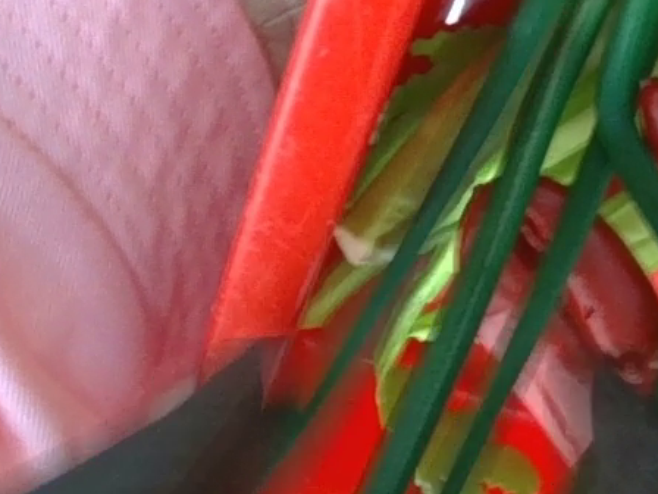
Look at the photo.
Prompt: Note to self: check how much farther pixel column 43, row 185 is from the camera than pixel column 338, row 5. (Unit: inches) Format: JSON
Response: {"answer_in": 1.9}

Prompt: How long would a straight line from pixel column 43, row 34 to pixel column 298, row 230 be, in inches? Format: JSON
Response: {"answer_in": 2.4}

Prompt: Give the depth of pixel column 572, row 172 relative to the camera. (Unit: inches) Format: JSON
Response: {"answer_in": 6.2}

